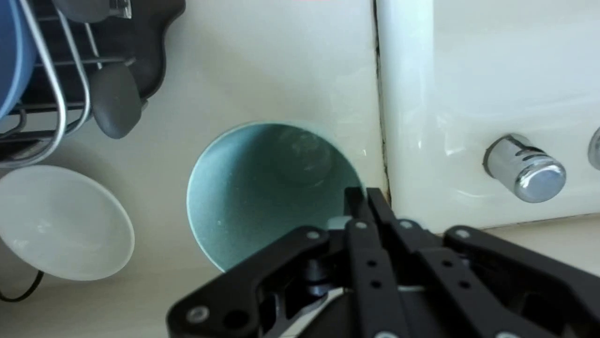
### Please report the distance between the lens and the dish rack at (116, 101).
The scene depth at the dish rack at (116, 101) is 19.5 centimetres.

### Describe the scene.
A black robotic gripper reaches in from the bottom of the view, at the rim of a pale teal cup or bowl on a light counter. A white dish and part of a wire rack are on the left. On the right is a glossy white surface, likely a sink edge, with a shiny metal fitting.

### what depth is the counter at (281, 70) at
From where the picture was taken, the counter at (281, 70) is about 30.6 centimetres away.

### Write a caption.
A robot gripper at the rim of a teal container on a counter.

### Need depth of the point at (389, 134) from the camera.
The point at (389, 134) sits 33.0 centimetres from the camera.

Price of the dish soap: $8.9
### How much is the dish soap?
The dish soap is $8.9.

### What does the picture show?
A black robotic gripper is at the edge of a pale teal container on a light counter, next to a wire rack and a white dish.

